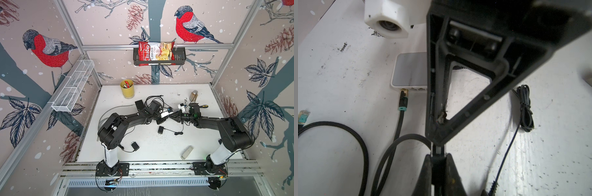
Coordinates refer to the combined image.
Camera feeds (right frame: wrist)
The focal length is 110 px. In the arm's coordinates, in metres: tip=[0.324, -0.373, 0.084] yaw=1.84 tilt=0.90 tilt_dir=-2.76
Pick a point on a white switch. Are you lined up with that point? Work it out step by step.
White switch: at (408, 71)
Where the gripper would land if lowered straight down: (436, 159)
Offset right in the image ≈ -0.055 m
Offset up in the image ≈ 0.122 m
Image right, in the arm's axes = (cos(yaw), sin(yaw)) = (cos(1.84), sin(1.84)) = (-0.266, 0.964)
Image up, in the arm's axes = (-sin(yaw), cos(yaw)) = (-0.964, -0.266)
Move = offset right · image right + offset up · image up = -0.055 · (-0.266, 0.964) + 0.122 · (-0.964, -0.266) = (-0.103, -0.085) m
New position = tip + move = (0.324, -0.373) + (-0.103, -0.085) = (0.221, -0.458) m
Distance to move = √((-0.103)² + (-0.085)²) = 0.134 m
Lined up (within 0.02 m)? 0.134 ≥ 0.02, so no
